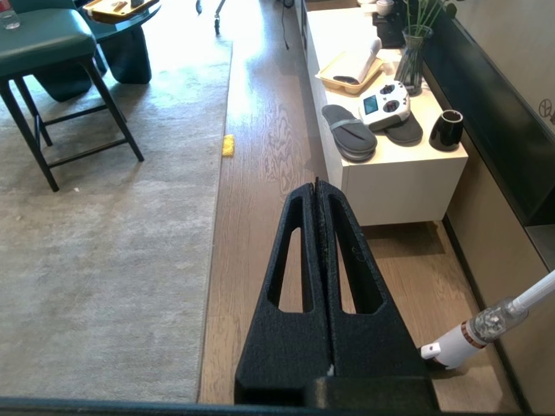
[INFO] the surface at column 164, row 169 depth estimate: 174 cm.
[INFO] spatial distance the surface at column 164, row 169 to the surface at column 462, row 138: 127 cm.
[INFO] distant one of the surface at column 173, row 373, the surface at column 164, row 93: The surface at column 164, row 93.
